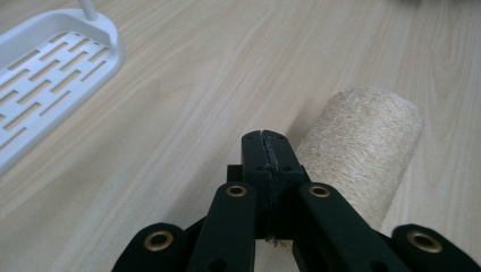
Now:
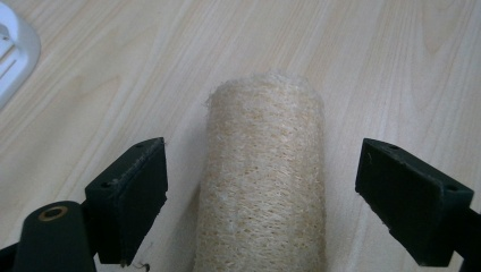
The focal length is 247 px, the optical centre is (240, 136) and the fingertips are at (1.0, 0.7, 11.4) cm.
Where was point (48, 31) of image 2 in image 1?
[131, 42]
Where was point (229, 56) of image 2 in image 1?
[284, 80]
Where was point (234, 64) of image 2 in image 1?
[288, 87]
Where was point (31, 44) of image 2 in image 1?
[121, 50]
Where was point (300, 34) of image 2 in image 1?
[340, 71]
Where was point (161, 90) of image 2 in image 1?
[229, 99]
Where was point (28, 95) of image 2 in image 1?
[112, 90]
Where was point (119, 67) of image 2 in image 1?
[192, 77]
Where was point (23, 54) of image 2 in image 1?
[113, 57]
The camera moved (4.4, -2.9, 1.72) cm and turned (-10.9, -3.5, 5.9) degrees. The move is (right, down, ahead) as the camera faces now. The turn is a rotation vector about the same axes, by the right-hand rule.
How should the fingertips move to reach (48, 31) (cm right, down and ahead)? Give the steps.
In image 1: (131, 42)
Lens distortion: small
Corrected for the turn = (131, 42) rotated by (10.9, 3.5, -5.9) degrees = (128, -1)
Parallax in x = 128 − 48 = 80 px
Pixels from centre = 128 − 240 = -112 px
Depth = (focal length × move right − pixels from centre × move ahead) ÷ parallax = (247 × 4.4 − (-112) × 1.72) ÷ 80 = (1086.8 − (-192.64)) ÷ 80 = 1279.44 ÷ 80 = 16.0 cm
Right of the camera ≈ -12.6 cm
Down from the camera ≈ -6.9 cm
From the fingertips = (right, down, depth) − fingertips = (-12.6, -6.9, 16.0) − (1.0, 0.7, 11.4) = (-13.6, -7.6, 4.6) cm
Would closing now pinch that exact spot? no
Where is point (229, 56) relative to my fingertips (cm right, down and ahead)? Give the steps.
In image 1: (284, 80)
Lens distortion: small
Corrected for the turn = (284, 80) rotated by (10.9, 3.5, -5.9) degrees = (294, 21)
Parallax in x = 294 − 229 = 65 px
Pixels from centre = 294 − 240 = 54 px
Depth = (focal length × move right − pixels from centre × move ahead) ÷ parallax = (247 × 4.4 − 54 × 1.72) ÷ 65 = (1086.8 − 92.88) ÷ 65 = 993.92 ÷ 65 = 15.3 cm
Right of the camera = (x − centre x) × depth ÷ focal length = (229 − 240) × 15.3 ÷ 247 = -0.7 cm
Down from the camera = (y − centre y) × depth ÷ focal length = (56 − 136) × 15.3 ÷ 247 = -5.0 cm
From the fingertips = (right, down, depth) − fingertips = (-0.7, -5.0, 15.3) − (1.0, 0.7, 11.4) = (-1.7, -5.7, 3.9) cm
Would closing now pinch that exact spot? no
